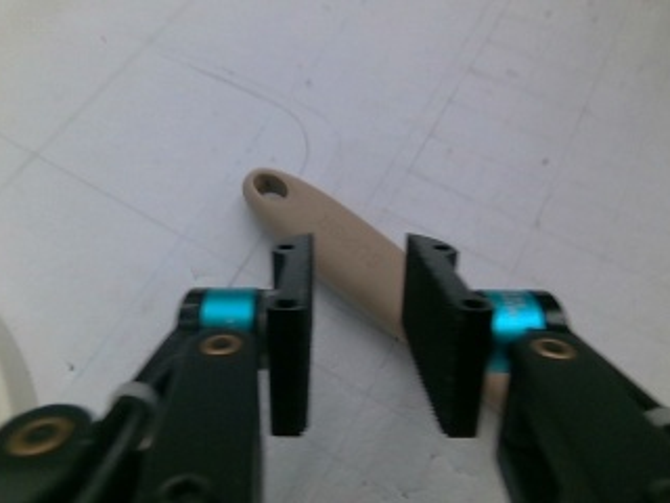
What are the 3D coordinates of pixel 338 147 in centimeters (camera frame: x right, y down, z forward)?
(0.1, -4.0, 17.6)

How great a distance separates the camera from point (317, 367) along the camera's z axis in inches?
5.52

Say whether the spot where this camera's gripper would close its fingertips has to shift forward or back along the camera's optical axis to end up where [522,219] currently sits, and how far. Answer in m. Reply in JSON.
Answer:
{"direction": "forward", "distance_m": 0.049}

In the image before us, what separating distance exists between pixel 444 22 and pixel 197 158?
126 mm

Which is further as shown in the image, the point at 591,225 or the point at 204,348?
the point at 591,225

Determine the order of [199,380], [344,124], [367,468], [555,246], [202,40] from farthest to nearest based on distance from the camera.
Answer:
1. [202,40]
2. [344,124]
3. [555,246]
4. [367,468]
5. [199,380]

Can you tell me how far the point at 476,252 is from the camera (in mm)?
157

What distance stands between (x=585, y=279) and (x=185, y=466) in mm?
145

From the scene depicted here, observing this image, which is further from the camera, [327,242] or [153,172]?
[153,172]

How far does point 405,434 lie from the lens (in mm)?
132

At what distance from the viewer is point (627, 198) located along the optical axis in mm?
166

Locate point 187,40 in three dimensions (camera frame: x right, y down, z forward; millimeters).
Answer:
(-67, -95, 201)

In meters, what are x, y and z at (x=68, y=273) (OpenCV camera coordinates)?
(-0.093, 0.008, 0.153)

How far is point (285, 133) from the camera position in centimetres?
17.9

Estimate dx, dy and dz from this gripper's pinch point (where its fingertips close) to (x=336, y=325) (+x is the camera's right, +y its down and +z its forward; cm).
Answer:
(-0.5, 1.6, 3.1)

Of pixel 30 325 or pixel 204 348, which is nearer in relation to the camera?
pixel 204 348

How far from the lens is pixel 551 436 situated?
57 millimetres

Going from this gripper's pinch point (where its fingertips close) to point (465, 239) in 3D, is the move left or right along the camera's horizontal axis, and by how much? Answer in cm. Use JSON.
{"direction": "right", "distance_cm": 4.0}

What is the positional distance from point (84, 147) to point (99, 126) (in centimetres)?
1.1

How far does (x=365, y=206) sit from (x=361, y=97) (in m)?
0.05

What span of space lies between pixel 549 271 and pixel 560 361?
9.6cm

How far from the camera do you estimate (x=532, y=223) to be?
162 mm

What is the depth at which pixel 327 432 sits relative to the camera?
13.2 cm

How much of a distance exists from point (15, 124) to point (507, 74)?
0.20m

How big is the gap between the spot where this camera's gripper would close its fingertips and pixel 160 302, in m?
0.07

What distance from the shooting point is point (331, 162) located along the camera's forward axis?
0.17 metres

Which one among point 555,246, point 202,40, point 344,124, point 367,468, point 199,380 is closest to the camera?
point 199,380
